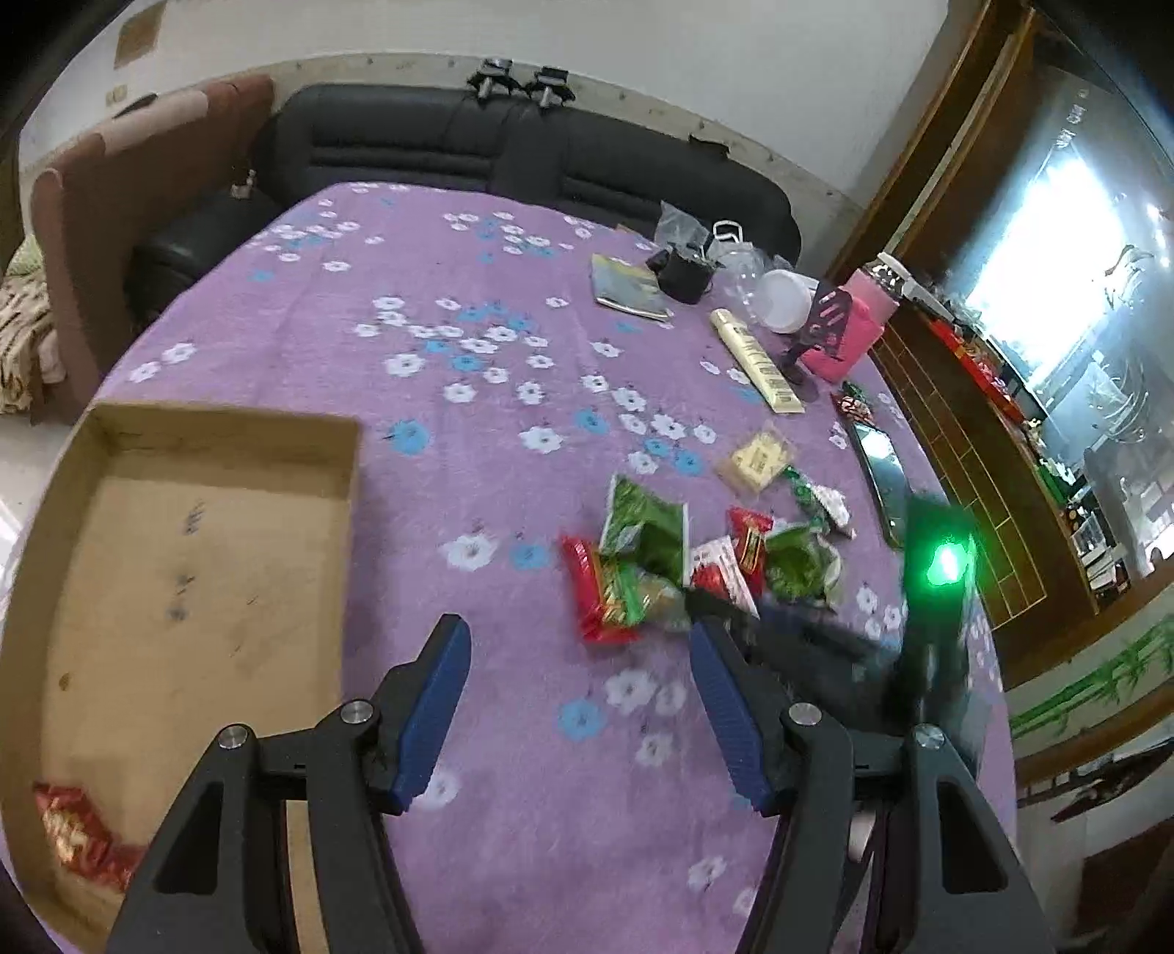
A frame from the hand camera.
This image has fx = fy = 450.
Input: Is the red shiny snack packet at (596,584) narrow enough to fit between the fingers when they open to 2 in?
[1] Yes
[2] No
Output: [1]
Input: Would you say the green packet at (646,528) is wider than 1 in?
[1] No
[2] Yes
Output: [2]
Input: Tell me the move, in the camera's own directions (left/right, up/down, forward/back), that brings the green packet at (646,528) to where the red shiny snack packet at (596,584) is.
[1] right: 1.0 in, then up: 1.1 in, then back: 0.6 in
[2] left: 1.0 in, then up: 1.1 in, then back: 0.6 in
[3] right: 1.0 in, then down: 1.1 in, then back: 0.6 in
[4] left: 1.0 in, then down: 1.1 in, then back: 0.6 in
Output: [4]
